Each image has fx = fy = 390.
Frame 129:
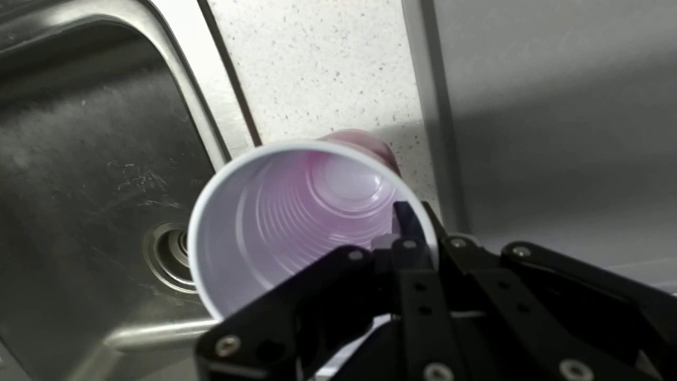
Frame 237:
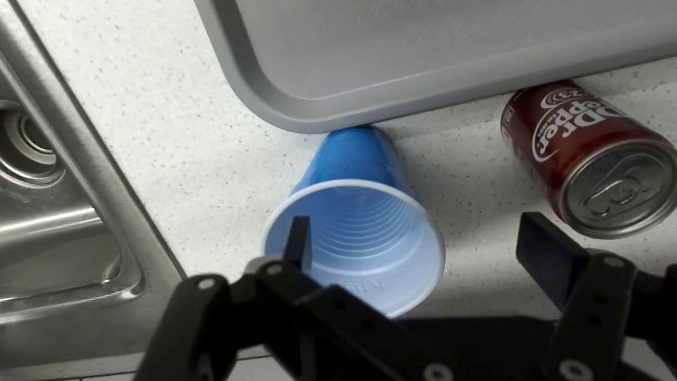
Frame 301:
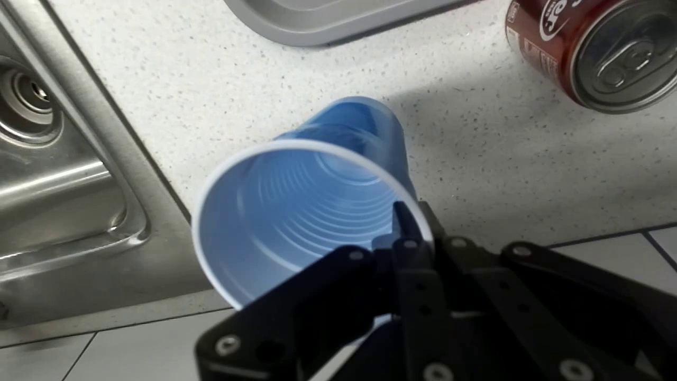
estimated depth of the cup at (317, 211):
20.7 cm
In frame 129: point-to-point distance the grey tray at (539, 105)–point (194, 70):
24.8 cm
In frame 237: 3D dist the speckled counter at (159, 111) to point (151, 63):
3.5 cm
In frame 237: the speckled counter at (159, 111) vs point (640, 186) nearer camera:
point (640, 186)
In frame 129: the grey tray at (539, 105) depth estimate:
26.6 cm
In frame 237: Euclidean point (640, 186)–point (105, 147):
35.4 cm
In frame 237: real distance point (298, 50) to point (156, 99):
11.5 cm
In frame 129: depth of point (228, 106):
29.6 cm
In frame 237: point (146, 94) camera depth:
28.6 cm
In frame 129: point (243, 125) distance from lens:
29.9 cm
